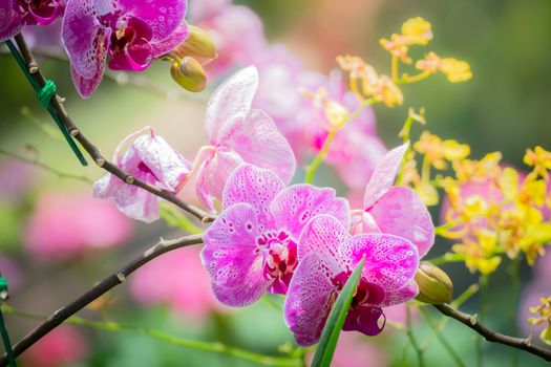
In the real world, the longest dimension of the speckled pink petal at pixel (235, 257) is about 6 centimeters.
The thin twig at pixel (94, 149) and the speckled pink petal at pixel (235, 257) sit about 10 centimeters from each other.
